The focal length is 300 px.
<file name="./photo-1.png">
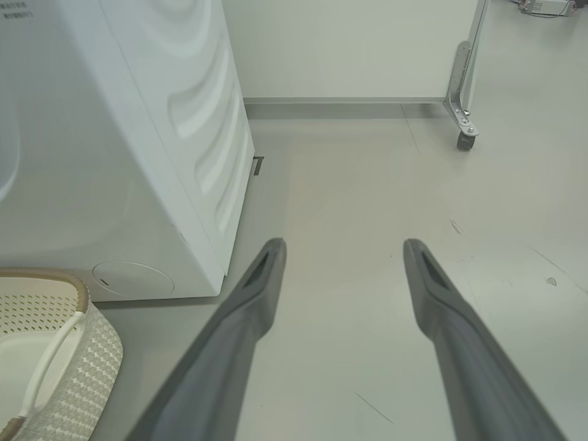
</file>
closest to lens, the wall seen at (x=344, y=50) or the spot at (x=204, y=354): The spot at (x=204, y=354).
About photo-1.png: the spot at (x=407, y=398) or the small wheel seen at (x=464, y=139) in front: The spot at (x=407, y=398).
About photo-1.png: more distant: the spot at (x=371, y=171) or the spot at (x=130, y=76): The spot at (x=371, y=171).
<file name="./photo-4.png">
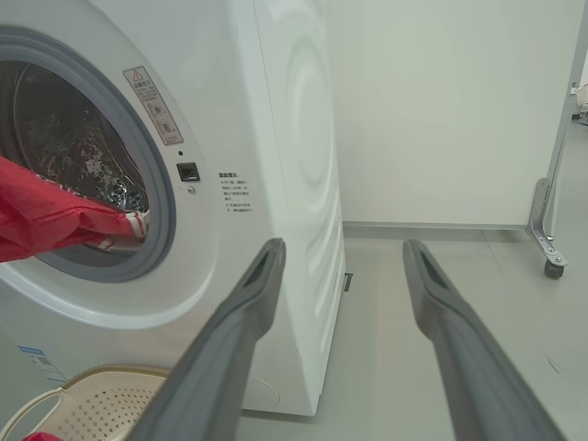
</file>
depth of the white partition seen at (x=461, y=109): 77.7 centimetres.
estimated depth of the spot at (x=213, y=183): 33.7 centimetres.
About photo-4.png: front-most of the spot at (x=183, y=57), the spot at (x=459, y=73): The spot at (x=183, y=57).
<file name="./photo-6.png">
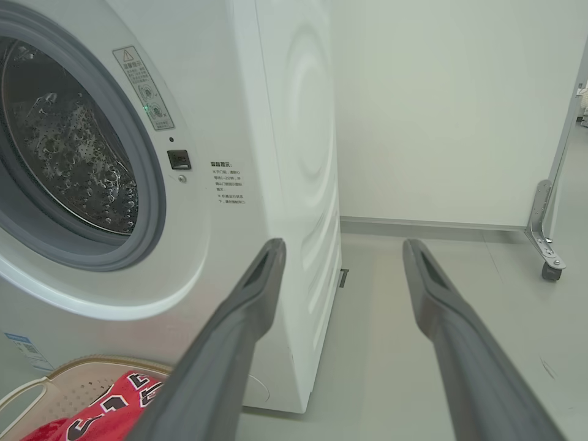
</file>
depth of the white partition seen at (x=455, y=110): 77.2 centimetres.
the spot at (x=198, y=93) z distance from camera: 29.2 centimetres.
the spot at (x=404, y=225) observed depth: 105.9 centimetres.
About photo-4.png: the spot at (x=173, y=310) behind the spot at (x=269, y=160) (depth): 12.8 centimetres.
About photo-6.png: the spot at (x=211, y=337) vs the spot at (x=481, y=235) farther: The spot at (x=481, y=235).
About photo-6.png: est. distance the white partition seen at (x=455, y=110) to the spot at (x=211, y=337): 89.2 centimetres.
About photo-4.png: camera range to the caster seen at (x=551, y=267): 72.1 centimetres.
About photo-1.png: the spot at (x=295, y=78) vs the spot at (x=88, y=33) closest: The spot at (x=88, y=33).
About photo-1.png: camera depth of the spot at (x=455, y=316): 7.3 centimetres.
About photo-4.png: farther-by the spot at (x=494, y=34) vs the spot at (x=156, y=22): 39.7 centimetres.
